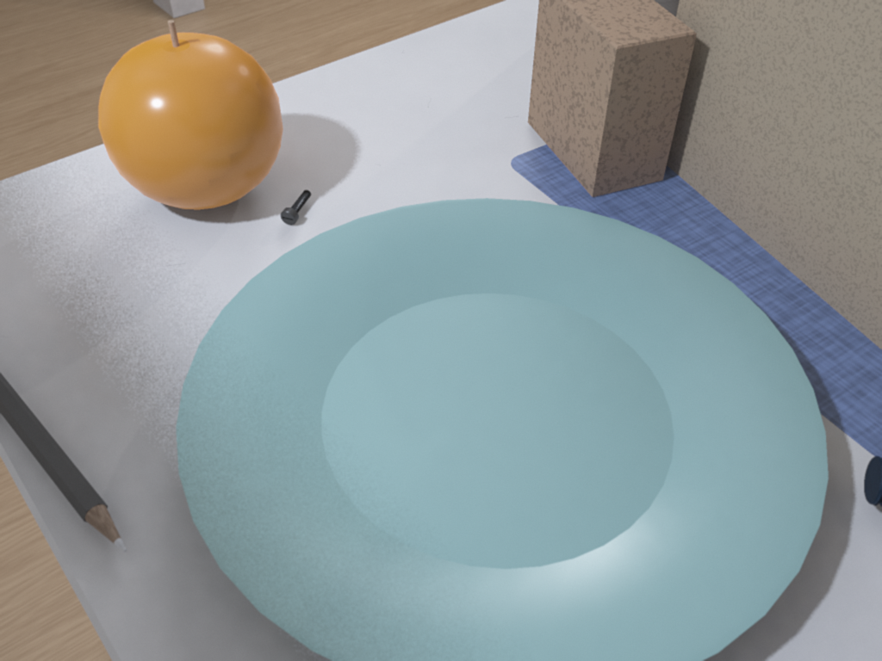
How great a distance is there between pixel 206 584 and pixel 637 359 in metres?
0.168

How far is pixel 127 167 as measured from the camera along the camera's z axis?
1.147ft

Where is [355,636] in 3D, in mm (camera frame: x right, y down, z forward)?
(-23, 81, 228)

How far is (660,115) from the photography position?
14.71 inches

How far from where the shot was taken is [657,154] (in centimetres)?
38.9

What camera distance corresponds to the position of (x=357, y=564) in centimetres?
24.9

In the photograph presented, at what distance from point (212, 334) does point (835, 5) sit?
0.807 feet

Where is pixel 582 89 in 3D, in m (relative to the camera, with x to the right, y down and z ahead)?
(0.062, -0.105, 0.375)

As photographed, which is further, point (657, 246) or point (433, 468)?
point (657, 246)

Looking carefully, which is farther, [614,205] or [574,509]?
[614,205]

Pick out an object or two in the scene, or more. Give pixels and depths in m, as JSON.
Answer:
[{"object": "bolt", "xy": [293, 211], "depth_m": 0.372}, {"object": "box", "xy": [609, 88], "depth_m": 0.354}]

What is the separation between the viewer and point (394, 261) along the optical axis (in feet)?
1.125

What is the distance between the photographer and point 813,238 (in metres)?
0.341

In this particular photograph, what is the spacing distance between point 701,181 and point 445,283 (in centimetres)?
13.7

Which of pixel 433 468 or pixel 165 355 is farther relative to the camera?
pixel 165 355

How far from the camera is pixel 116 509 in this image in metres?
0.273

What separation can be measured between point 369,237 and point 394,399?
3.07 inches

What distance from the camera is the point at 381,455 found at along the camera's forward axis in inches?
11.18
